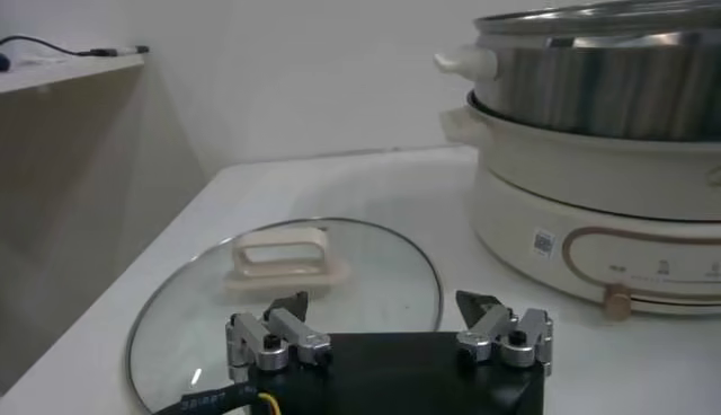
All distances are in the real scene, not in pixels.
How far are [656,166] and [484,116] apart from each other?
131mm

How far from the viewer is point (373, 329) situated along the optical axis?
311 millimetres

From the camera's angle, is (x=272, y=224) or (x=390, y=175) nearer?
(x=272, y=224)

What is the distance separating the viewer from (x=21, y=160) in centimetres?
71.5

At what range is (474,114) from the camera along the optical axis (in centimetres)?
34.1

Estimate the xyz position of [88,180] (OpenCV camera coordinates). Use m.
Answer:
(-0.544, -0.065, 0.735)

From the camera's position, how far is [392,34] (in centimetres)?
60.3

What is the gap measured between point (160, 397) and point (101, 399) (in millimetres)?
48

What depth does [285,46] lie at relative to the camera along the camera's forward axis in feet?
2.03

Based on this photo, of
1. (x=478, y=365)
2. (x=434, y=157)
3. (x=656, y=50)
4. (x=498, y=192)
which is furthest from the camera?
(x=434, y=157)

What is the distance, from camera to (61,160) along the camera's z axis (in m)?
0.71

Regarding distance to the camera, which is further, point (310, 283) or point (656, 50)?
point (310, 283)

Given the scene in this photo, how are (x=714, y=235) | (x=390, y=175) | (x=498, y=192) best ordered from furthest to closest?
1. (x=390, y=175)
2. (x=498, y=192)
3. (x=714, y=235)

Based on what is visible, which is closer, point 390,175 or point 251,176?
point 390,175

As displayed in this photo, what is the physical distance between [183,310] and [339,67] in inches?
18.03

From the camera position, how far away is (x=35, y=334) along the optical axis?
94.0 centimetres

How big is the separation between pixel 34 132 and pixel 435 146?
75.0cm

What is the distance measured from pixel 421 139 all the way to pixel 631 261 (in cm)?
45.5

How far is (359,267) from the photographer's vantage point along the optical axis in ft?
1.26

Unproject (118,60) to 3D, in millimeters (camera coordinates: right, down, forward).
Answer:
(-369, -233, 562)

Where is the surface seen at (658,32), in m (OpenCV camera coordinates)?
(0.170, -0.103, 0.210)

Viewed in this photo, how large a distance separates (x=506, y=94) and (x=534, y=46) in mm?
44

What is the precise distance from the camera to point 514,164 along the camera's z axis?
12.31 inches
